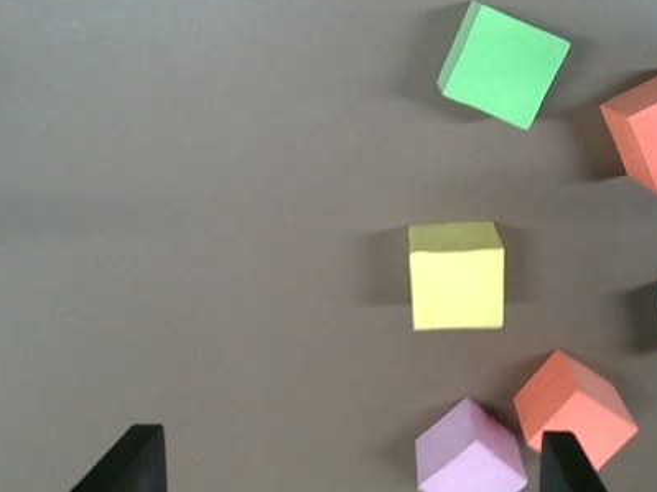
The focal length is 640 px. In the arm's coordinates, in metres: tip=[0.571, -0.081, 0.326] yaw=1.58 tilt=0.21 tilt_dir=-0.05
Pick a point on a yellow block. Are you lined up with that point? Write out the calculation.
Yellow block: at (455, 275)
Going straight down, the gripper lands at: (384, 178)
Offset right in the picture ≈ 0.049 m
Offset up in the picture ≈ -0.056 m
Picture right, in the arm's axes = (cos(yaw), sin(yaw)) = (cos(1.58), sin(1.58)) = (-0.009, 1.000)
Picture up, in the arm's axes = (-sin(yaw), cos(yaw)) = (-1.000, -0.009)
Move = offset right × picture right + offset up × picture up = 0.049 × (-0.009, 1.000) + (-0.056) × (-1.000, -0.009) = (0.056, 0.050) m
New position = tip + move = (0.571, -0.081) + (0.056, 0.050) = (0.627, -0.031) m
Length of the move = √(0.056² + 0.050²) = 0.075 m
Lined up (within 0.02 m)? 0.075 ≥ 0.02, so no
